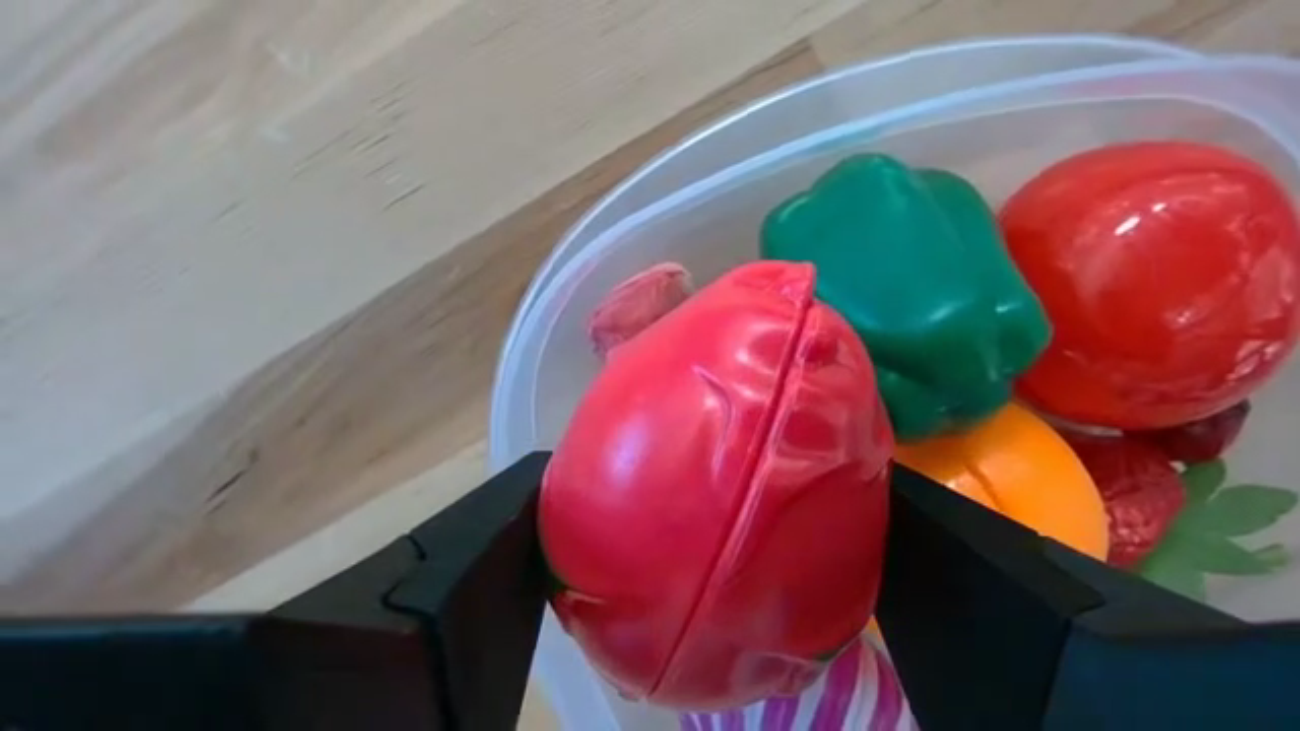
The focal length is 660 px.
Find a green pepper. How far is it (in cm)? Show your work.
Location: (917, 285)
Edge pixels: (830, 171), (1004, 401)
Span in pixels = sqrt((1004 - 830)^2 + (401 - 171)^2) = 288 px
Physical span ≈ 5.0 cm
Distance = focal length * physical span / span in pixels = 660 * 5.0 / 288 = 11.5 cm
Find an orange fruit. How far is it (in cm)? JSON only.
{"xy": [1008, 478], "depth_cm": 11.2}
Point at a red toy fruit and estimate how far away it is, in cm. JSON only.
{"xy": [724, 488], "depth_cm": 7.4}
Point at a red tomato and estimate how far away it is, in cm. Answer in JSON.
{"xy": [1158, 275], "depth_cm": 10.6}
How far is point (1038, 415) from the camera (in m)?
0.12
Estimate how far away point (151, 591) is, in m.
0.18
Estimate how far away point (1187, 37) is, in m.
0.14
